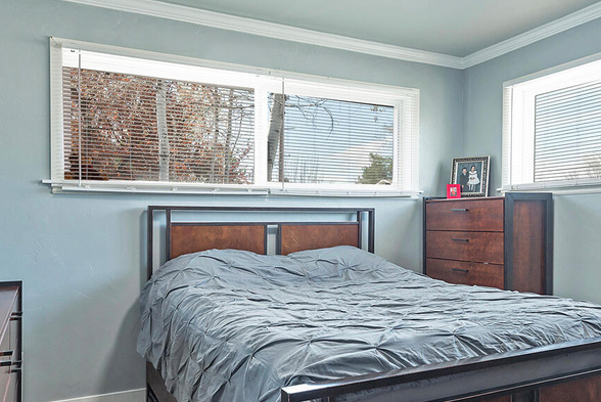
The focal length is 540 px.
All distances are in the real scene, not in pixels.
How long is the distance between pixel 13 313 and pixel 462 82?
11.6ft

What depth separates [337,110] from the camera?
3980 millimetres

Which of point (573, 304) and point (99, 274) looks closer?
point (573, 304)

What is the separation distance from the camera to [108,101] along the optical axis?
131 inches

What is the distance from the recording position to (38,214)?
3.13m

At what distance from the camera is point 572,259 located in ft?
11.0

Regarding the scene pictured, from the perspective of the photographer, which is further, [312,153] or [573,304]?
[312,153]

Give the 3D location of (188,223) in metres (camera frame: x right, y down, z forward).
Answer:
(-0.68, 0.14, 3.39)

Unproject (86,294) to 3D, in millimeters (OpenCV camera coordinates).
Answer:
(-1215, 538, 3183)

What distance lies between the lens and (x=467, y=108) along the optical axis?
4332 millimetres

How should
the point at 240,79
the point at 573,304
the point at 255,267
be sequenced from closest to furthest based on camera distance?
1. the point at 573,304
2. the point at 255,267
3. the point at 240,79

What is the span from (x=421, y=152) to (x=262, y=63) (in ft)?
4.61

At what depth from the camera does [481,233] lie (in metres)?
3.53

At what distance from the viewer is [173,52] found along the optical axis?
3451mm

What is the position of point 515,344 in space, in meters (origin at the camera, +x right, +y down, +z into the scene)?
(0.69, 0.46, 1.66)

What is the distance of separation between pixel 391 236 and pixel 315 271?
103 cm

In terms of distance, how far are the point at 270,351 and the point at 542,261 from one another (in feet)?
8.46

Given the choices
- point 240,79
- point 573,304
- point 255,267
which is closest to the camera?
point 573,304

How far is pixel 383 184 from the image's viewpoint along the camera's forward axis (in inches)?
162

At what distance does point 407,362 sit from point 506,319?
0.54 m

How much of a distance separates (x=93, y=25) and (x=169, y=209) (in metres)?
1.14

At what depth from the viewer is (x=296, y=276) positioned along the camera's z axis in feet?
10.4

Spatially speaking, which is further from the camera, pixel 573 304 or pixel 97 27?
pixel 97 27
